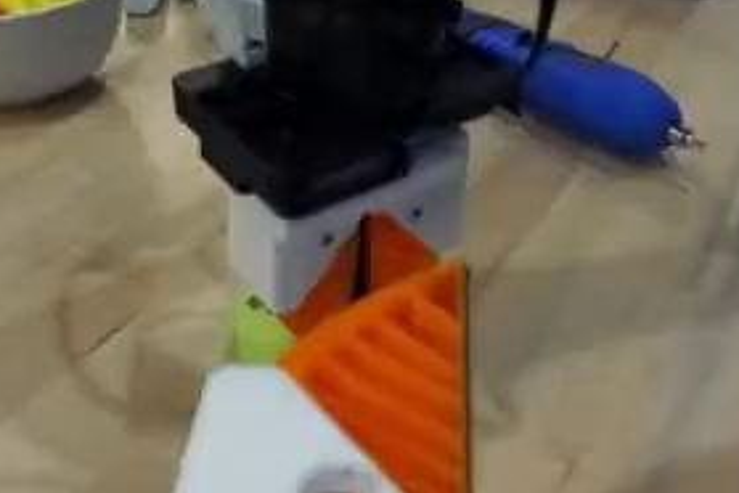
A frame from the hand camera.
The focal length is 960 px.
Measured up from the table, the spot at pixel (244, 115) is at 0.142 m.
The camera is 0.284 m above the table.
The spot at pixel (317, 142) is 0.138 m above the table.
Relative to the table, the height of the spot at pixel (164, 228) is 0.000 m.
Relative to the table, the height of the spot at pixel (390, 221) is 0.097 m.
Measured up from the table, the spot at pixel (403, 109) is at 0.141 m.
